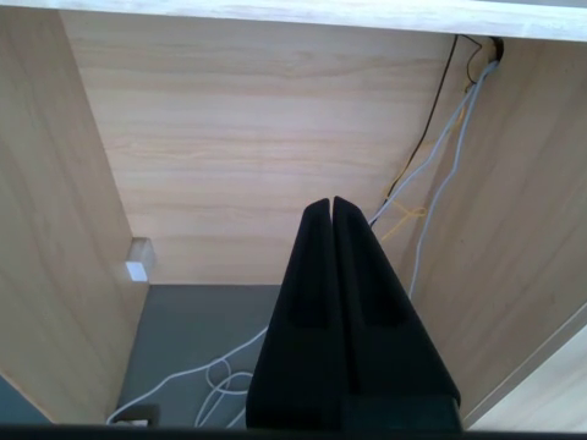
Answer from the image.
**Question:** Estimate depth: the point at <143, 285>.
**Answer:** approx. 115.7 centimetres

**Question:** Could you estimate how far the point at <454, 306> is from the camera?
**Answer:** approx. 83.2 centimetres

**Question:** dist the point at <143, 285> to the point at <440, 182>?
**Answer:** approx. 83.8 centimetres

